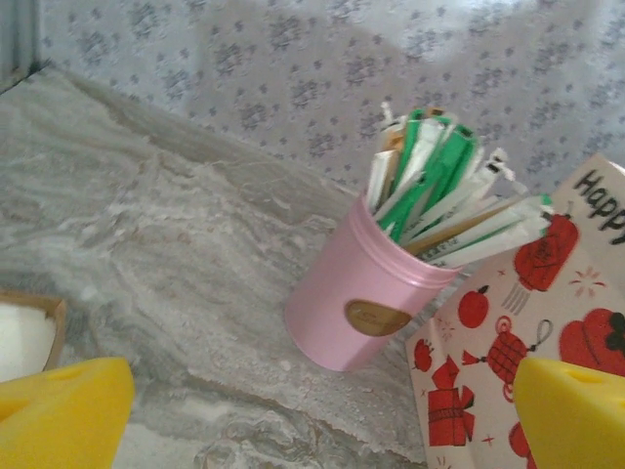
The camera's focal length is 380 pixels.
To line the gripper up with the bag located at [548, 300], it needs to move 6.5in right.
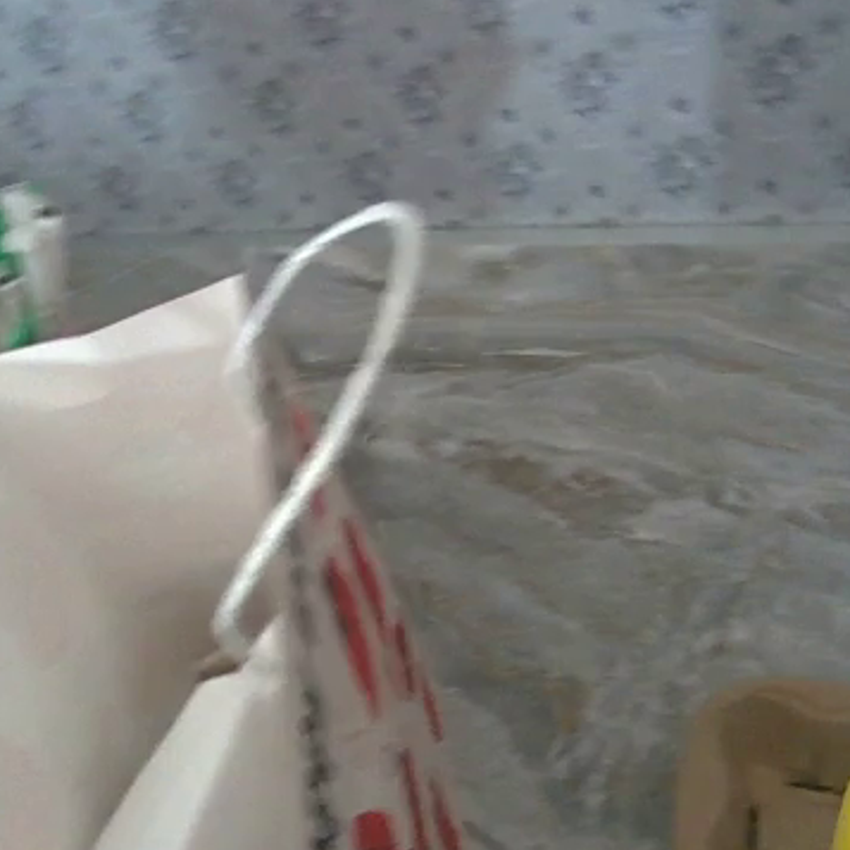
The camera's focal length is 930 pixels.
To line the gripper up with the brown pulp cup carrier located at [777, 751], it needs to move 6.7in right.
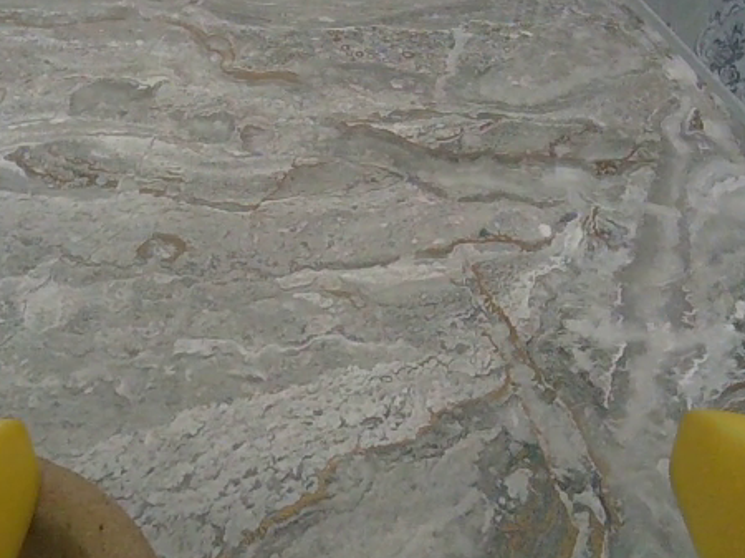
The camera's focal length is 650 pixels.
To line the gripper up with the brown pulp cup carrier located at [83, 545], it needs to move 1.5in left.
